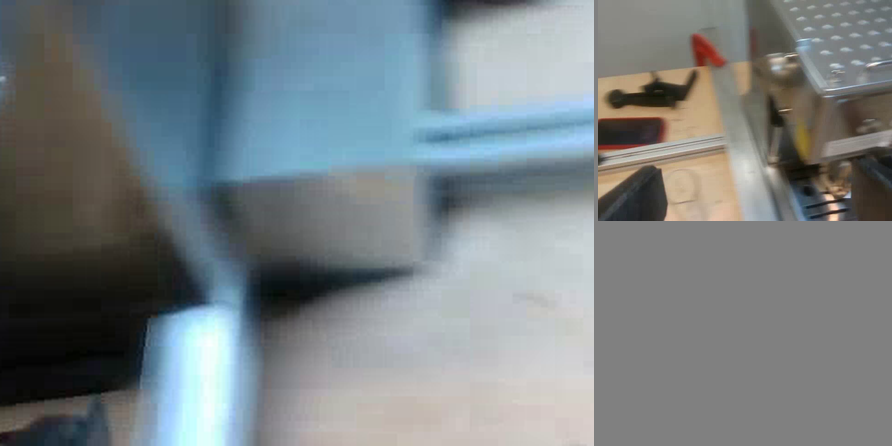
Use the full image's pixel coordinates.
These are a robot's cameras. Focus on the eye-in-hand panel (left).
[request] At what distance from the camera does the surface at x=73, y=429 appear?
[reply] around 10.1 cm
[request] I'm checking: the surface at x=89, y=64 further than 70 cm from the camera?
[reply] no
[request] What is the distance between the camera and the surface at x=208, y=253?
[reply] around 42.2 cm
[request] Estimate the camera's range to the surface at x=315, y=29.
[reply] around 47.4 cm
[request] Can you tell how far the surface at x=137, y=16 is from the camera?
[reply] around 37.0 cm
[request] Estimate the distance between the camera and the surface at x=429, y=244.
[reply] around 47.6 cm
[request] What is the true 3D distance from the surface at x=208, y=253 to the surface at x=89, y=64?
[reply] around 11.3 cm
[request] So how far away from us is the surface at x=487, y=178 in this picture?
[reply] around 48.6 cm
